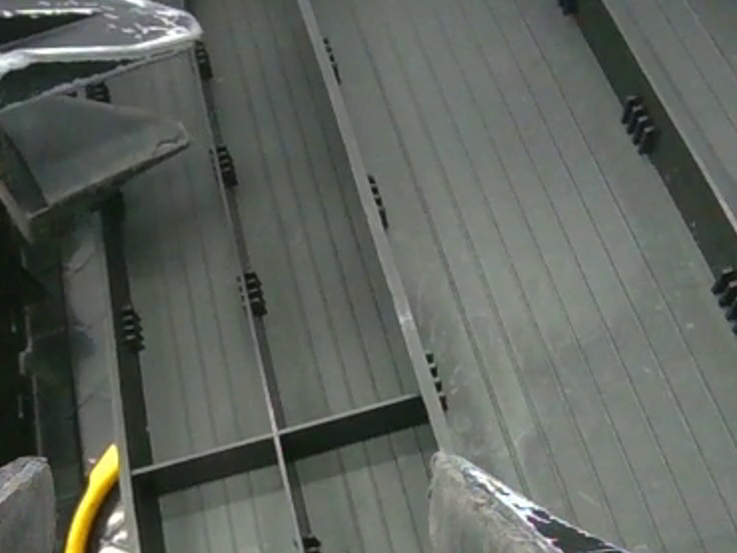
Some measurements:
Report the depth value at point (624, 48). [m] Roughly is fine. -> 0.30 m
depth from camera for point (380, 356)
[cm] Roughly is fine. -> 33 cm
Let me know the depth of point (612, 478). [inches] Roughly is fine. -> 10 in
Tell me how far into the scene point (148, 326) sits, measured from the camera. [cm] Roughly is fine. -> 35 cm
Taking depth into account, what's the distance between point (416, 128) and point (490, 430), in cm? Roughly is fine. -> 12 cm
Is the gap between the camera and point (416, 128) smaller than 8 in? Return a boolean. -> false
